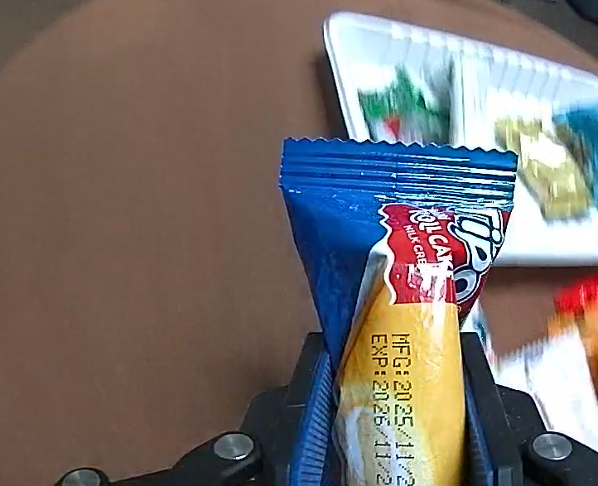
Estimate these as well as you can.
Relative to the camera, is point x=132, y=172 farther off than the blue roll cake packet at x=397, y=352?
yes
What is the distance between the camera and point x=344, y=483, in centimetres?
That's 9.2 centimetres.
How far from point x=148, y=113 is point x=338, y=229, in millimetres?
It's about 204 millimetres.
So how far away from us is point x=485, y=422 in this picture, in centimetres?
I'd say 8.4 centimetres.
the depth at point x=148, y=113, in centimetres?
Its depth is about 28.1 centimetres.
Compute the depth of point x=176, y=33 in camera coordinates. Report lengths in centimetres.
Around 32.9 centimetres.
